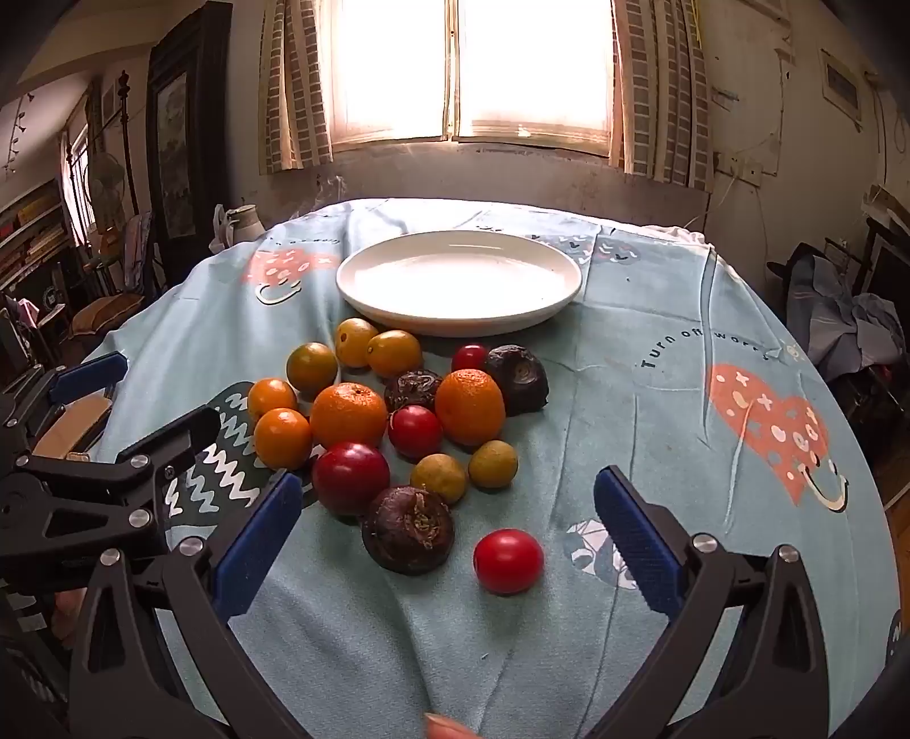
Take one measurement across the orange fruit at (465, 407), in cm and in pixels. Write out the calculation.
Actual span ~ 3.9 cm
Edges: (438, 417), (502, 396)
Apparent span = sqrt((502 - 438)**2 + (417 - 396)**2) = 67 px
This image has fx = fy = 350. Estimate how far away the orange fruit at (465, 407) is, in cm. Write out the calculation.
Depth = focal length * actual span / apparent span = 350 * 3.9 / 67 = 20.4 cm
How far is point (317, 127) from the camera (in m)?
0.985
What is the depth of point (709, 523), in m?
0.140
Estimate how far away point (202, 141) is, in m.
1.009
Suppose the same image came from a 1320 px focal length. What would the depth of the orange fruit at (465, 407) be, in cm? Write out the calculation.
Depth = focal length * actual span / apparent span = 1320 * 3.9 / 67 = 76.8 cm
